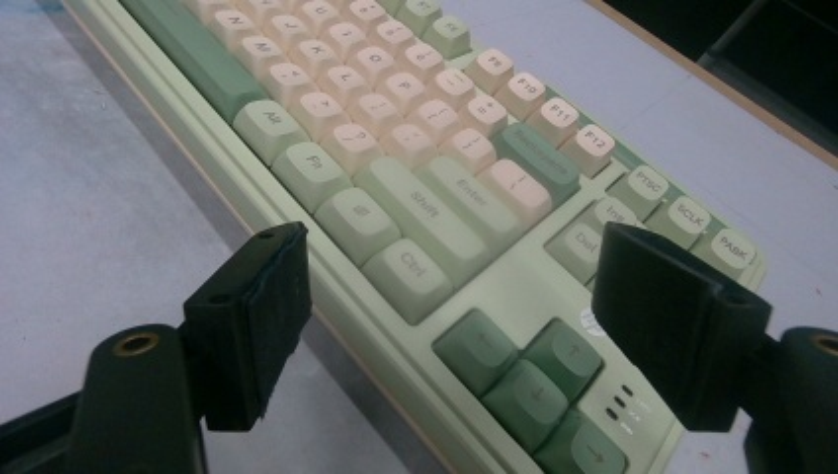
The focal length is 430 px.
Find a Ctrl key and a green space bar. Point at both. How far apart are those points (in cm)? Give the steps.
Ctrl key: pixel (402, 271), depth ≈ 12.3 cm
Green space bar: pixel (208, 64), depth ≈ 15.2 cm
Offset in the image plane ≈ 10.0 cm
Depth offset = 15.2 − 12.3 = 2.9 cm
Straight-line distance = √(offset in the image plane² + depth offset²) = √(10.0² + 2.9²) = 10.4 cm
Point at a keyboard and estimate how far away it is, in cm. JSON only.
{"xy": [364, 127], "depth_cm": 15.9}
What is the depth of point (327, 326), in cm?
13.1
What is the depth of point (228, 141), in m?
0.143
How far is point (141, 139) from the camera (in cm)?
15.9
